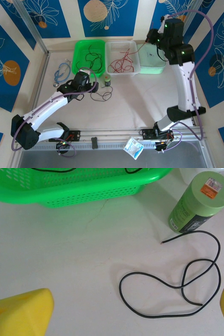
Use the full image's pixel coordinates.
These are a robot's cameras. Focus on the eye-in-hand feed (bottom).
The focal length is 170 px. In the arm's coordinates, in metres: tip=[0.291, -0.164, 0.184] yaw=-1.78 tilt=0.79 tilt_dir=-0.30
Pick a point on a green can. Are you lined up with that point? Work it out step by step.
Green can: pixel (201, 201)
Going straight down, the gripper lands at: (126, 294)
Error right in the image ~ 0.080 m
Error up in the image ~ 0.098 m
Image right, in the arm's axes = (cos(yaw), sin(yaw)) = (cos(-1.78), sin(-1.78)) = (-0.208, -0.978)
Image up, in the arm's axes = (-sin(yaw), cos(yaw)) = (0.978, -0.208)
Move = error right * image right + error up * image up = 0.080 * (-0.208, -0.978) + 0.098 * (0.978, -0.208) = (0.079, -0.099) m
Target = tip + move = (0.291, -0.164) + (0.079, -0.099) = (0.370, -0.263) m
Length of the move = sqrt(0.079**2 + (-0.099)**2) = 0.127 m
Lined up (within 0.02 m)? 0.127 >= 0.02, so no
